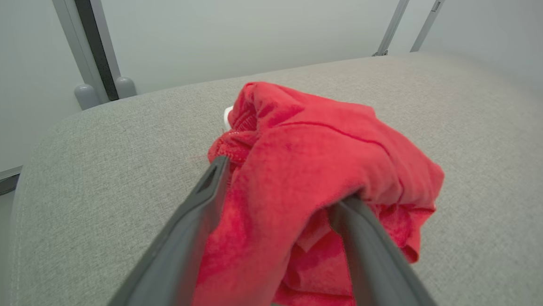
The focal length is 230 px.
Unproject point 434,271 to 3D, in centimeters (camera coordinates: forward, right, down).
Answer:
(16.2, 12.1, 8.7)

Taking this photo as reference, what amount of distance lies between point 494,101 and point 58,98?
2.843ft

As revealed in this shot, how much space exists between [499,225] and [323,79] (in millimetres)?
292

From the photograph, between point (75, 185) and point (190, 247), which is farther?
point (75, 185)

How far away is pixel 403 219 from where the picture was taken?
5.35 inches

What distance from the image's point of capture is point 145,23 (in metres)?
0.489

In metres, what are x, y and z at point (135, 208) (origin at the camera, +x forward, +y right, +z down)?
(0.178, -0.105, 0.043)

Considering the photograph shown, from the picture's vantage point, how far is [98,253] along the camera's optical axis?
0.509 ft

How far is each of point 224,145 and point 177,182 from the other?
89mm

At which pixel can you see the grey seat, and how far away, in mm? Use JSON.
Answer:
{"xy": [110, 163], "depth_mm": 209}

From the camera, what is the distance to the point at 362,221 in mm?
71

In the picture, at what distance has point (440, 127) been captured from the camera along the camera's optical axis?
29.7 centimetres

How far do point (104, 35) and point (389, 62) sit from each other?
0.600 metres

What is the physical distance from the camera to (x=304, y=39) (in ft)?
2.504

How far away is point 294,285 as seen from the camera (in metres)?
0.128

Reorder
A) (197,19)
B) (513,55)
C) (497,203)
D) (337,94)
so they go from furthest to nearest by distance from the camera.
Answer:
(513,55)
(197,19)
(337,94)
(497,203)

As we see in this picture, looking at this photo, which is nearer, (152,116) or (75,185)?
(75,185)

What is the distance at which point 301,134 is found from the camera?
9.1 cm
